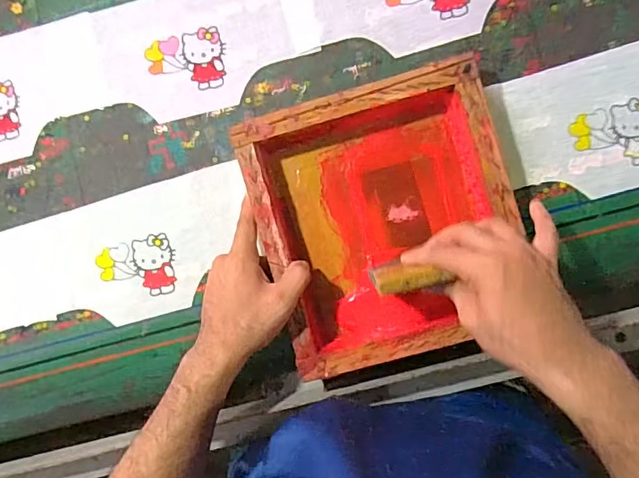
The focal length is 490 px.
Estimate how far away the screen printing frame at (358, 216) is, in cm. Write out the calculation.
Edges: (356, 87), (432, 351)
True span ≈ 27.5 cm
Apparent span = sqrt((432 - 356)^2 + (351 - 87)^2) = 275 px
Depth = focal length * true span / apparent span = 490 * 27.5 / 275 = 49.0 cm
